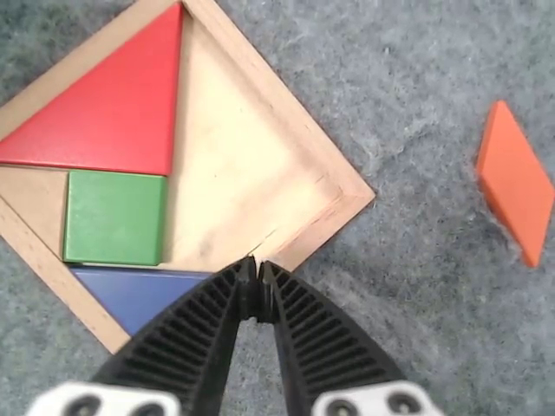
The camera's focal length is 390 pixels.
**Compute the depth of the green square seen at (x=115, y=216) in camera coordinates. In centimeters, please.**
15.6 cm or so.

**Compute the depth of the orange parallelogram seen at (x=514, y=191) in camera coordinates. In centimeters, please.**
17.5 cm or so.

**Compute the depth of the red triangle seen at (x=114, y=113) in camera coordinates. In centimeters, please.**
15.8 cm or so.

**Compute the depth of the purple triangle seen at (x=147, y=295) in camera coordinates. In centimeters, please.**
15.9 cm or so.

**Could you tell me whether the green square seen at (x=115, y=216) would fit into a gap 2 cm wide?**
No

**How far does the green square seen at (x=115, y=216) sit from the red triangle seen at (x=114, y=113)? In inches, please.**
~1.6 in

